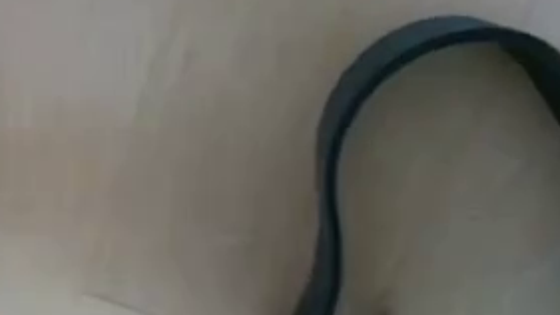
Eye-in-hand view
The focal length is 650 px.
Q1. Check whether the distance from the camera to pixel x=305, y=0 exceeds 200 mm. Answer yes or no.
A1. no

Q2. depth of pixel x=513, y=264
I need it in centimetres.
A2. 9.7 cm

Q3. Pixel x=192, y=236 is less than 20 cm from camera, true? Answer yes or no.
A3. yes

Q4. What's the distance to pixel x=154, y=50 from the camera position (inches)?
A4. 3.6 in

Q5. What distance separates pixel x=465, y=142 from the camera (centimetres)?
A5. 9.4 cm

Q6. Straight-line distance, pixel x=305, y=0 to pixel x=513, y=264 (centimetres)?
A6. 4.9 cm

